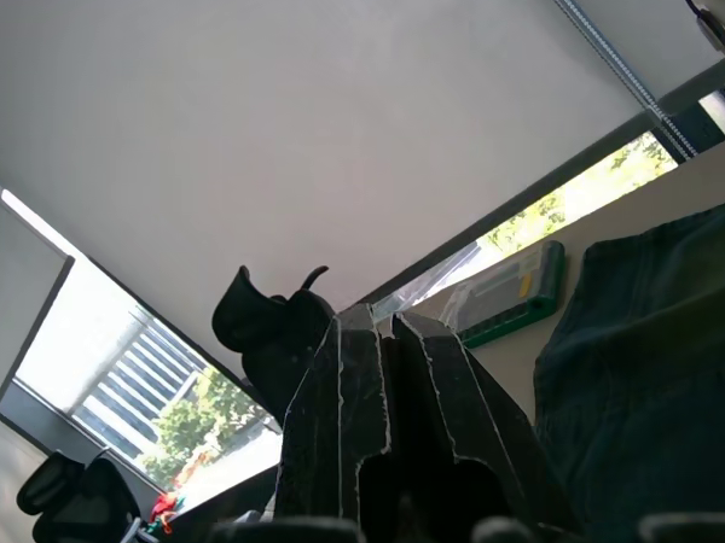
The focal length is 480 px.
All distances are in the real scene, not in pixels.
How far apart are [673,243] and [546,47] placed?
410 millimetres

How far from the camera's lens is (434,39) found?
0.779 metres

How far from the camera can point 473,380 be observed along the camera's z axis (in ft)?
0.230

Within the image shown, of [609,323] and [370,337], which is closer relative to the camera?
[370,337]

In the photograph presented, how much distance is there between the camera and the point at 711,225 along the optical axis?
411 millimetres

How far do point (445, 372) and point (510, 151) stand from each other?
32.09 inches

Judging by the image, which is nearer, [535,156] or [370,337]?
[370,337]

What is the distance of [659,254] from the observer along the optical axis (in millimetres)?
437

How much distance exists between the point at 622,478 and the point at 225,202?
106.3cm

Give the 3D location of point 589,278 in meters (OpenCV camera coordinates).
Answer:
(0.237, 0.007, 0.497)

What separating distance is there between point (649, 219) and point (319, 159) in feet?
2.189

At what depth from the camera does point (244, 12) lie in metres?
0.882

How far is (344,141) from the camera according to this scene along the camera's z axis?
957mm

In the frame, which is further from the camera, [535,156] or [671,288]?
[535,156]

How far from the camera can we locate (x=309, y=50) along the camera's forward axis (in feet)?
2.877

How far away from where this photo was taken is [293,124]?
982 mm

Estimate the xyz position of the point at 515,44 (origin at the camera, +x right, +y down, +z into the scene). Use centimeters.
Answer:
(23.4, -34.9, 72.4)

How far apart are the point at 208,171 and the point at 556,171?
78.4cm

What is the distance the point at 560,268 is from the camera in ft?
1.823

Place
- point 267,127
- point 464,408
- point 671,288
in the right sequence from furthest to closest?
point 267,127, point 671,288, point 464,408

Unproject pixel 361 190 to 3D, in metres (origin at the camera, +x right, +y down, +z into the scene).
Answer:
(-0.001, -0.172, 1.006)

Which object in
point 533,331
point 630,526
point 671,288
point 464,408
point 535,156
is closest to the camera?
point 464,408

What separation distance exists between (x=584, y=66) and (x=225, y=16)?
2.143 ft
